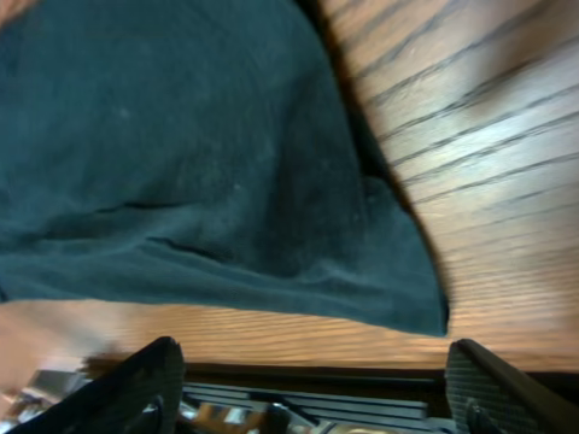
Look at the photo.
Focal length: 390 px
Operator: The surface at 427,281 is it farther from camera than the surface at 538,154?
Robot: Yes.
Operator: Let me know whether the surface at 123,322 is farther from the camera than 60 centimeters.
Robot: No.
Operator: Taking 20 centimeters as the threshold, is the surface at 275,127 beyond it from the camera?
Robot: No.
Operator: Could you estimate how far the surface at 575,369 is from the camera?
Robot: 17.6 centimeters.
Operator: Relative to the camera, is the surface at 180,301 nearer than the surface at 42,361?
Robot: Yes.
